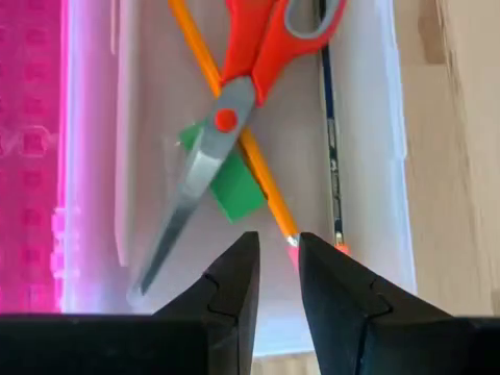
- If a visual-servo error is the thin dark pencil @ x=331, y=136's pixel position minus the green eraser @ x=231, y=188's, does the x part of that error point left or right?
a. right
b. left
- a
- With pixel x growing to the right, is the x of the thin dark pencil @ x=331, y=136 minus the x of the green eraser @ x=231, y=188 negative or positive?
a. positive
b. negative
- a
